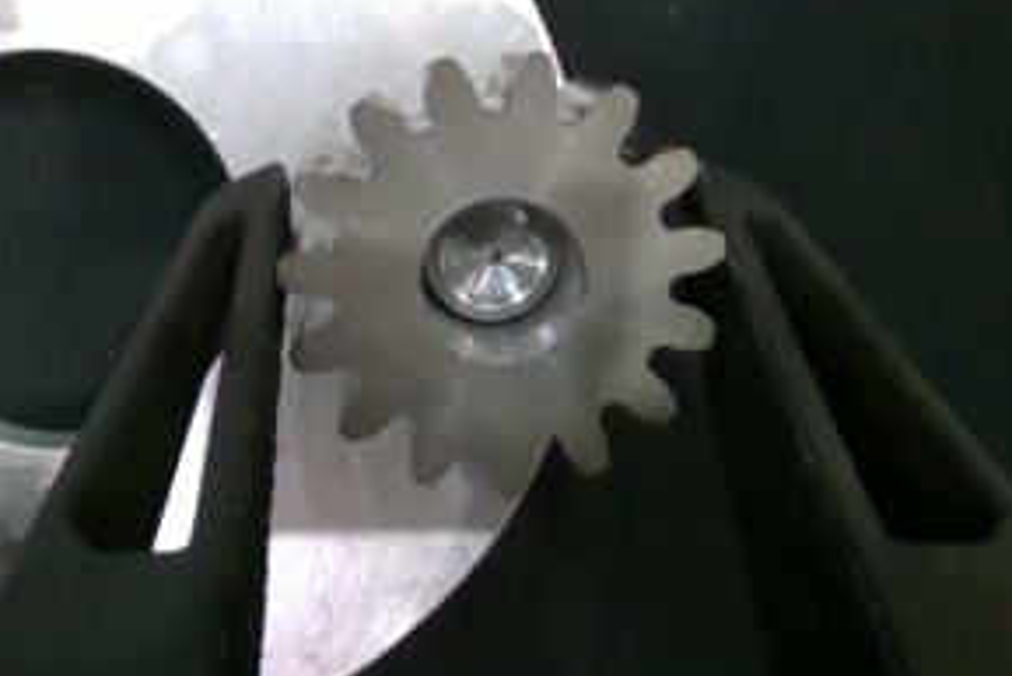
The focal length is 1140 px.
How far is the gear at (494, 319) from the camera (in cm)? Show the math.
Physical size ≈ 3.7 cm
Opposite edges: (476, 463), (529, 57)
Apparent size = √((529 − 476)² + (463 − 57)²) = 409 px
Distance = focal length × physical size / apparent size = 1140 × 3.7 / 409 = 10.3 cm
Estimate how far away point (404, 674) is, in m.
0.160
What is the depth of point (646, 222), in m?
0.101
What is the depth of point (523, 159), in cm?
10.1
